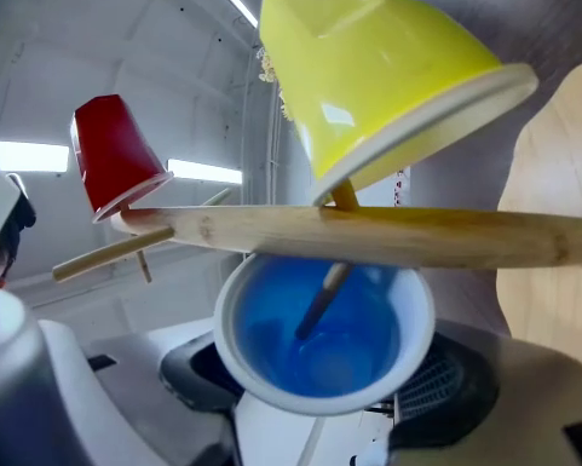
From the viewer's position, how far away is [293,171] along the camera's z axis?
3503 millimetres

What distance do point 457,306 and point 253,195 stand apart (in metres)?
3.588

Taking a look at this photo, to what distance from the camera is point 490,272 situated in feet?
0.396

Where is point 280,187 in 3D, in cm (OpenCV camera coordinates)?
(-21.9, -86.9, 342.9)

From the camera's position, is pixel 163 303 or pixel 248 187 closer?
pixel 163 303

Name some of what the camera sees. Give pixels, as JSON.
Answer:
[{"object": "blue cup", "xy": [321, 334]}, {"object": "yellow cup", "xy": [372, 62]}, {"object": "mug tree", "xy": [397, 235]}]

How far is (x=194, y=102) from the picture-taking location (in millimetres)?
2455

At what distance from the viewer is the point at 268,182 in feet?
11.407

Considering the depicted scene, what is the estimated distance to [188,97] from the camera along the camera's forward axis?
2343mm

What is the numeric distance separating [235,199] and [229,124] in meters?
1.443

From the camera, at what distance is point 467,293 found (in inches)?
6.33

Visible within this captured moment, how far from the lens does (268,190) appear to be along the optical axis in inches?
137.68

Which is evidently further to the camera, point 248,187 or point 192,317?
point 248,187

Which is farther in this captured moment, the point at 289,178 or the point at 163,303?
the point at 289,178

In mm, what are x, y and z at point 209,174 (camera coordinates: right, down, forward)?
(-1270, -875, 2697)

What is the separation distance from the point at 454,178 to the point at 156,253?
2891 millimetres

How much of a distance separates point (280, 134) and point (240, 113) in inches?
37.92

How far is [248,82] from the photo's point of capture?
10.297 ft
